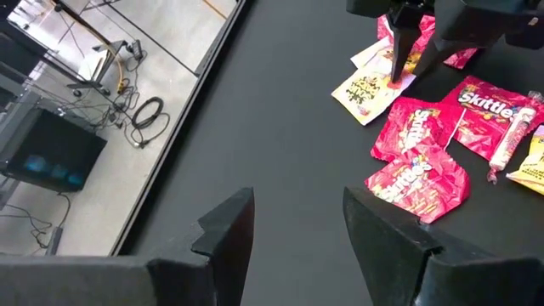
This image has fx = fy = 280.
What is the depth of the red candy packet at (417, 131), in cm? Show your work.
Actual span ≈ 6.8 cm
Endpoints: (388, 117), (446, 146)
Apparent span = √((446 - 388)² + (146 - 117)²) = 65 px
Distance = focal length × actual span / apparent span = 280 × 6.8 / 65 = 29.3 cm
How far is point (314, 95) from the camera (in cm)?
39.4
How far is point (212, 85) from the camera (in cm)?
51.3
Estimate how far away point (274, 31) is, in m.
0.502
